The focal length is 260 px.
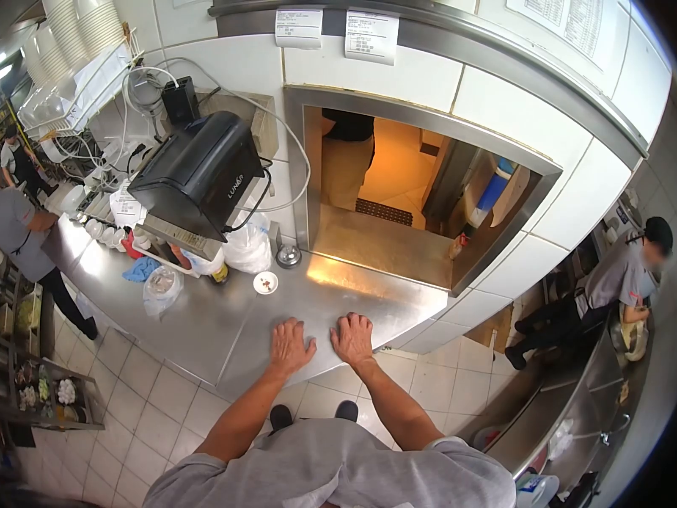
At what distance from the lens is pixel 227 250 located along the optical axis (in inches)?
25.47

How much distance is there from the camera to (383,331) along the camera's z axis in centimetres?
71.7

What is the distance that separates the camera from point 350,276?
2.613ft

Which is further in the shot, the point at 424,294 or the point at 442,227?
the point at 442,227

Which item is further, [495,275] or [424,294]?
[424,294]

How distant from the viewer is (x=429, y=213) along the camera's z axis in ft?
6.765

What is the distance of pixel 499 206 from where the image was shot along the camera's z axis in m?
0.567

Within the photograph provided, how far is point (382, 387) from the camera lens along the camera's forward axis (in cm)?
53.7

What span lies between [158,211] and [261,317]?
43.1cm

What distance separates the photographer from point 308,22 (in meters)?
0.283

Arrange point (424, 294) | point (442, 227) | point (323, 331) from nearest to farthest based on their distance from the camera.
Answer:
1. point (323, 331)
2. point (424, 294)
3. point (442, 227)

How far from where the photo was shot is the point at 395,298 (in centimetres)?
77.1

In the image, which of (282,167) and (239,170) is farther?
(282,167)

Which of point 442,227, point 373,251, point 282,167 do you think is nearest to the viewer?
point 282,167

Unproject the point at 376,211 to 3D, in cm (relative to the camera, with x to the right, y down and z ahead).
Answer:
(30.4, -33.6, 205.4)

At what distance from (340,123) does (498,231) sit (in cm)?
79.0

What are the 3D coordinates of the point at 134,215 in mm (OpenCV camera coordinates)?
(-371, -67, 363)

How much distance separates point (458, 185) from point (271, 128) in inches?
63.82

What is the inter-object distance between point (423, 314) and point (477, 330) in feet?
3.797

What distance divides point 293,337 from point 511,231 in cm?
59.9

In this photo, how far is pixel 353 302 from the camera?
0.752 metres

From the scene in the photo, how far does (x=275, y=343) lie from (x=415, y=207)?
179.5 centimetres

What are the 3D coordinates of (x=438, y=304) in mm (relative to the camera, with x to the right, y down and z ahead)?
(320, 161, 775)
